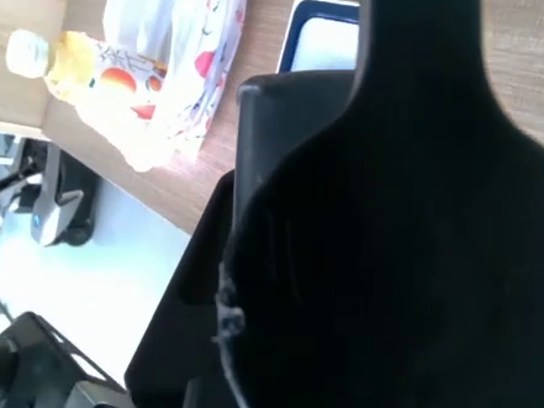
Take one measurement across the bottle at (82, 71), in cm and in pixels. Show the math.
True size ≈ 6.7 cm
Edge pixels: (71, 102), (94, 40)
Apparent size = √((94 - 71)² + (102 - 40)²) = 66 px
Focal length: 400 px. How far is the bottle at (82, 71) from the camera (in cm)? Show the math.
Depth = focal length · true size / apparent size = 400 · 6.7 / 66 = 40.6 cm
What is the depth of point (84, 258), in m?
2.02
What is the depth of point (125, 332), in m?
1.76
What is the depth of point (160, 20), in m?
0.50
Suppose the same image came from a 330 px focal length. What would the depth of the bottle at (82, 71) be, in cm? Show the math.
Depth = focal length · true size / apparent size = 330 · 6.7 / 66 = 33.5 cm
